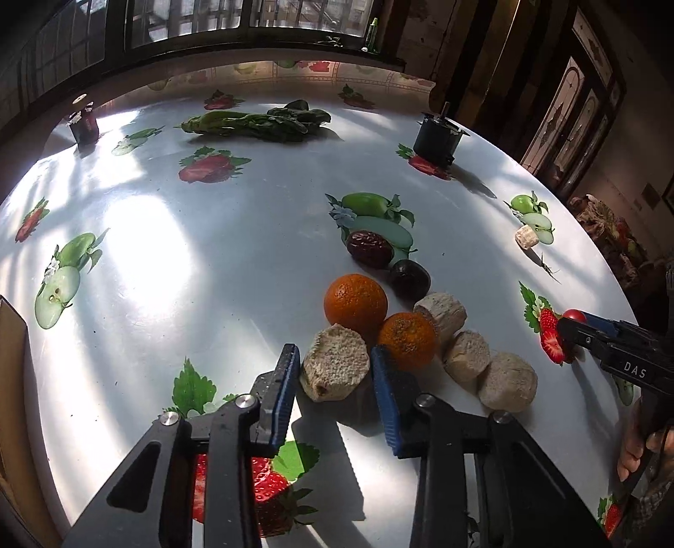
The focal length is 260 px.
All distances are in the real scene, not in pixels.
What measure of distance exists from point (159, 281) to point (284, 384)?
10.9 centimetres

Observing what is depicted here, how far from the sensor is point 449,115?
1.048 m

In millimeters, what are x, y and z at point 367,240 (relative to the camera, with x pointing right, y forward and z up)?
(20, 162, 27)

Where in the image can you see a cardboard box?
(13, 380)

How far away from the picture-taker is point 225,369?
0.116m

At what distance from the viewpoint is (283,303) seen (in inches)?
5.69

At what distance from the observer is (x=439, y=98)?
3.438 ft

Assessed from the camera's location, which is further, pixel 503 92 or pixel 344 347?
pixel 503 92

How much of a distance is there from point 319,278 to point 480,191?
0.275 meters

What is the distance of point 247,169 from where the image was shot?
221 millimetres

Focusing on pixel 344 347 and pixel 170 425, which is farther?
pixel 344 347

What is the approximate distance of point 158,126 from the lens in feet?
0.912

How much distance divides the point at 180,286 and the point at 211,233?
48mm

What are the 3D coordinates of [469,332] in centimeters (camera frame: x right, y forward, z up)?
(7.9, 13.7, -2.9)

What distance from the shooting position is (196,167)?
0.213 m

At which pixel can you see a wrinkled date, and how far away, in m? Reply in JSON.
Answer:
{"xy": [370, 249], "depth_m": 0.161}

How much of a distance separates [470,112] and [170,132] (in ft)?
4.137

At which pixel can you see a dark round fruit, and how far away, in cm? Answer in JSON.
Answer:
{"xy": [410, 278], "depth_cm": 15.1}

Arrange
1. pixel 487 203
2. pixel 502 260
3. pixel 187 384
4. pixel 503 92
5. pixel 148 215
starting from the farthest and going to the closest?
pixel 503 92
pixel 487 203
pixel 502 260
pixel 148 215
pixel 187 384

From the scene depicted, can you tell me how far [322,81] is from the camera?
0.406 m
